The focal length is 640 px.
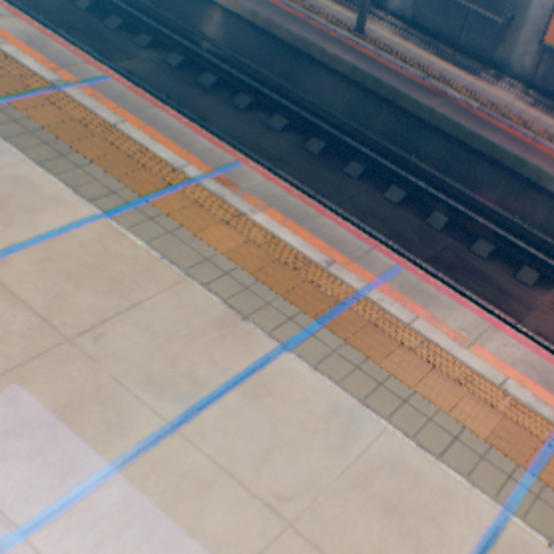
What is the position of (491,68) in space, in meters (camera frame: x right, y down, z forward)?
(4.95, -4.75, 14.29)

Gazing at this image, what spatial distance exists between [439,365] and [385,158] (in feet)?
23.7

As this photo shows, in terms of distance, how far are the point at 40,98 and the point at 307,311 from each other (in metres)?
5.63

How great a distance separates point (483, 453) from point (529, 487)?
590 millimetres

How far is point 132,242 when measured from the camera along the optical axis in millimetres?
8408

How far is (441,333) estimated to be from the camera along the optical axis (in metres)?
7.75

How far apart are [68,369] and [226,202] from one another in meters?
3.46

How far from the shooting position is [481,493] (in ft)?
19.8

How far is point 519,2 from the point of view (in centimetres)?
1326

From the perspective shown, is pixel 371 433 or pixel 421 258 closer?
pixel 371 433

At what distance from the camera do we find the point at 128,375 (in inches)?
268

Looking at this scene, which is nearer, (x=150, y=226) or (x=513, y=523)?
(x=513, y=523)

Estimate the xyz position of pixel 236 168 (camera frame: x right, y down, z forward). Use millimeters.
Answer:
(-502, -1581, 10039)

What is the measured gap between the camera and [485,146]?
12132mm

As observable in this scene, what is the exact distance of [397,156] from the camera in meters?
13.4

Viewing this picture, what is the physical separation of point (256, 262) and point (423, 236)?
13.9 feet

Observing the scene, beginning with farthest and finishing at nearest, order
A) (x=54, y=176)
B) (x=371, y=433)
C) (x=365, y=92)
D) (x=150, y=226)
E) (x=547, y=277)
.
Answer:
1. (x=365, y=92)
2. (x=547, y=277)
3. (x=54, y=176)
4. (x=150, y=226)
5. (x=371, y=433)

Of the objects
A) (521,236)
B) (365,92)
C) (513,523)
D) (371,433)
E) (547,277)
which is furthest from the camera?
(365,92)

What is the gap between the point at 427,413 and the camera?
22.2 ft

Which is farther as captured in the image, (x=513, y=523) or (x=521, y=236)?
(x=521, y=236)

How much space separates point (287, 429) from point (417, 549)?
1.74m

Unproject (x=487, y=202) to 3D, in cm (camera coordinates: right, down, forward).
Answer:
(416, -147, 1211)

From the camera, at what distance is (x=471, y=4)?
43.9ft
